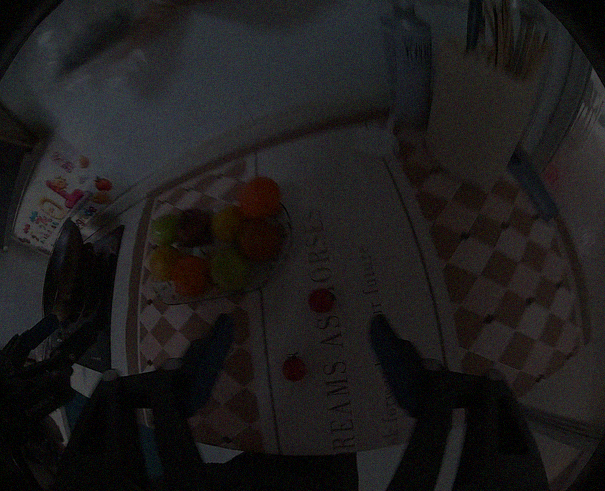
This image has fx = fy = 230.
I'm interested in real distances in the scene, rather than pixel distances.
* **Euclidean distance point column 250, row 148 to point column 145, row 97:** 0.26 metres
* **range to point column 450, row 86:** 0.19 metres
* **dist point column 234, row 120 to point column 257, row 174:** 0.13 metres
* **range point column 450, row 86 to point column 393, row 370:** 0.32 metres
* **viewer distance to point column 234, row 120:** 0.40 metres
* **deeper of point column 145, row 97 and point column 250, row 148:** point column 250, row 148
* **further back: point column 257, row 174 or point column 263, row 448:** point column 257, row 174
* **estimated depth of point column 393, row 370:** 0.08 metres
